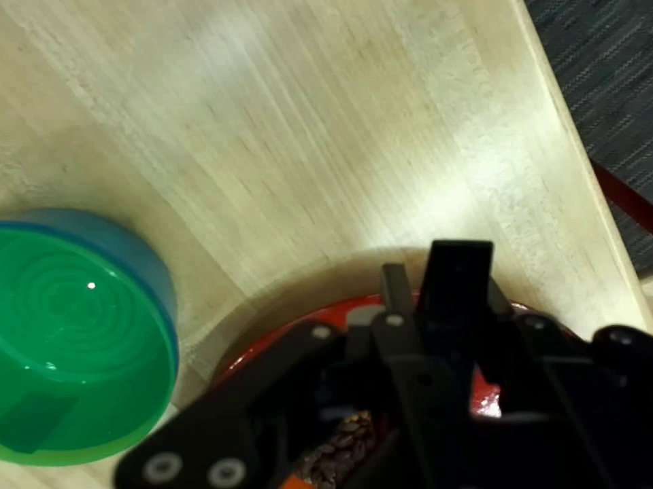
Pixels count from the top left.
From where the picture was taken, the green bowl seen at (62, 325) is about 25.9 centimetres away.
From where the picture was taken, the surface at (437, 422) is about 8.2 centimetres away.
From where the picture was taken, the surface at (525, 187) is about 24.5 centimetres away.
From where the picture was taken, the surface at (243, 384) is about 10.0 centimetres away.
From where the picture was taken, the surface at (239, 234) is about 25.4 centimetres away.
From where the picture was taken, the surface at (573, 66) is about 121.3 centimetres away.
